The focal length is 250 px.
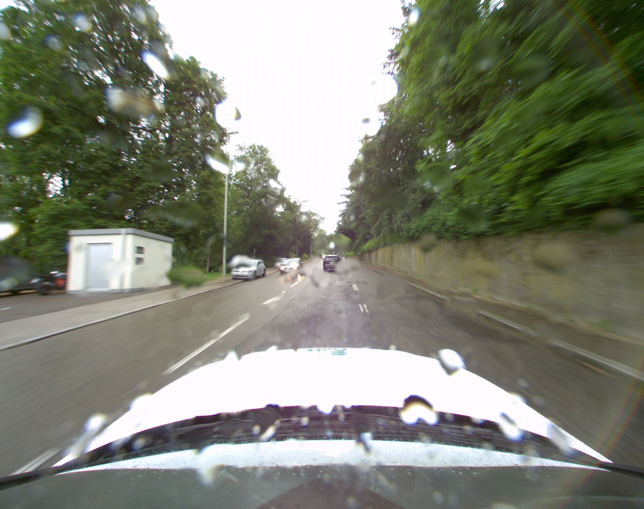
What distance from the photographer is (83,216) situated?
1690cm

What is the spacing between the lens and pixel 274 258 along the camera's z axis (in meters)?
35.5

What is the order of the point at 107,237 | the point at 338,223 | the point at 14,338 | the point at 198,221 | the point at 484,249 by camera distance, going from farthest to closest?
the point at 338,223 → the point at 198,221 → the point at 107,237 → the point at 484,249 → the point at 14,338

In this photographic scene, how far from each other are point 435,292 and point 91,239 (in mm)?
15869

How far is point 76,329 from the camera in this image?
239 inches

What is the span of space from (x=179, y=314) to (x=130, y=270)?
22.8ft

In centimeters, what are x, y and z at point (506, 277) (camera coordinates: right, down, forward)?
(530, 66, 709)

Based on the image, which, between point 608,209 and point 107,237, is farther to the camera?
point 107,237

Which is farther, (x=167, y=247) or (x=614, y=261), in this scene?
(x=167, y=247)

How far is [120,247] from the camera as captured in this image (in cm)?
1208

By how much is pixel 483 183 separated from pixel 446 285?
5.21m

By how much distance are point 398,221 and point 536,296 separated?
12027 millimetres

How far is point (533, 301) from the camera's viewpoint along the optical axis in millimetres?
6085

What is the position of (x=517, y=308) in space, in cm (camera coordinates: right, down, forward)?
(497, 136, 629)

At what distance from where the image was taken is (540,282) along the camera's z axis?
5.89 m

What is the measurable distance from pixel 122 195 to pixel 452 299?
21018 millimetres

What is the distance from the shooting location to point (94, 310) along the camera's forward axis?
26.2 feet

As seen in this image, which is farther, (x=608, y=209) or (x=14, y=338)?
(x=14, y=338)

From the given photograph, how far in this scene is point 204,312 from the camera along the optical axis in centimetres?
707

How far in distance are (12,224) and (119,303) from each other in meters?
25.7

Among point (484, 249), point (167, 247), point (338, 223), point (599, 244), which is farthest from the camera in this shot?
point (338, 223)

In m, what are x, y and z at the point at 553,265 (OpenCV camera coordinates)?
(5.20, 0.24, 5.53)

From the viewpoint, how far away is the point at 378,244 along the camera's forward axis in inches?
1192
